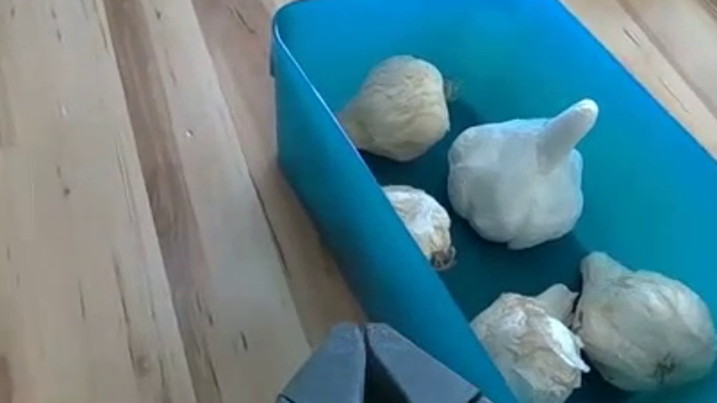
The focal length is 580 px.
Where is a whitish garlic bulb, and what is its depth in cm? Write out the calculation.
Position in the image: (395, 120)
Endpoints: (372, 153), (432, 66)
Apparent size = √((432 - 372)² + (153 - 66)²) = 106 px
Actual size ≈ 4.2 cm
Depth = focal length × actual size / apparent size = 580 × 4.2 / 106 = 23.0 cm
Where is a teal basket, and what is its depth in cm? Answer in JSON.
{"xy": [477, 18], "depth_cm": 25.6}
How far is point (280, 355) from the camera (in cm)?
21.1
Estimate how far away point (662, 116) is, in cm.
20.9
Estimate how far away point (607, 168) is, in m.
0.234
